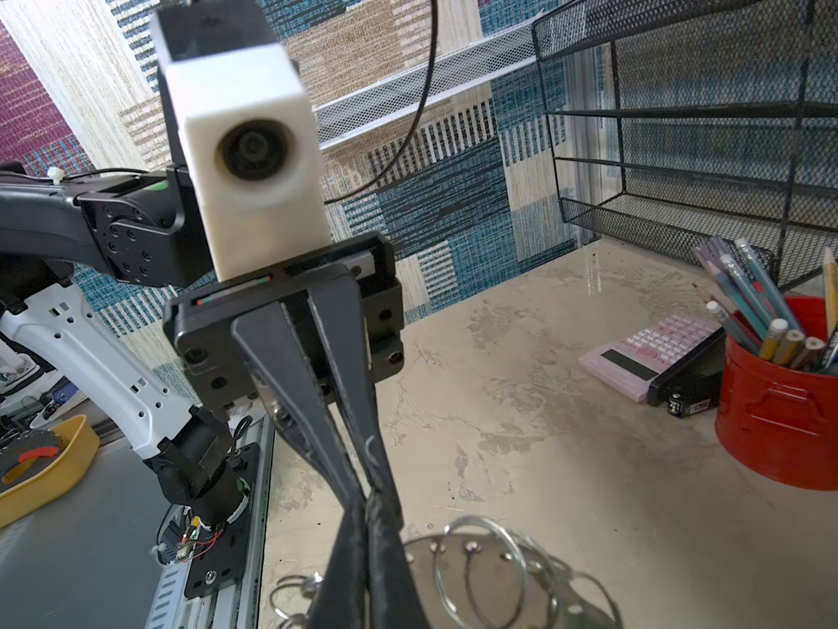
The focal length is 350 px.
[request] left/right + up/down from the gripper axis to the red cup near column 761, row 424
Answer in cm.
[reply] Right 32.1 centimetres, down 11.8 centimetres.
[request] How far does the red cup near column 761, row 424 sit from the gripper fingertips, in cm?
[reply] Roughly 37.4 centimetres.
